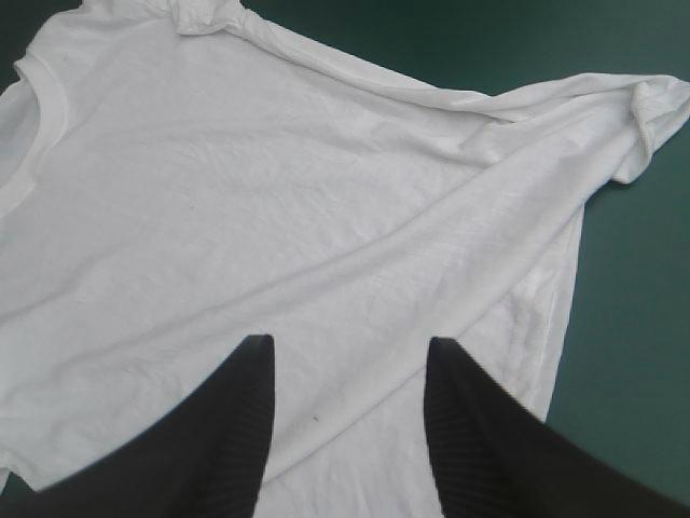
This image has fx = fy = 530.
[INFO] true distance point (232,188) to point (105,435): 20.3 cm.
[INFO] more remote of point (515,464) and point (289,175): Point (289,175).
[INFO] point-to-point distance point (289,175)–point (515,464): 35.8 cm.
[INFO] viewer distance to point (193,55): 48.9 cm.
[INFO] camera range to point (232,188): 43.1 cm.
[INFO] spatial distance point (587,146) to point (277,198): 23.1 cm.
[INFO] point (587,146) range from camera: 38.2 cm.
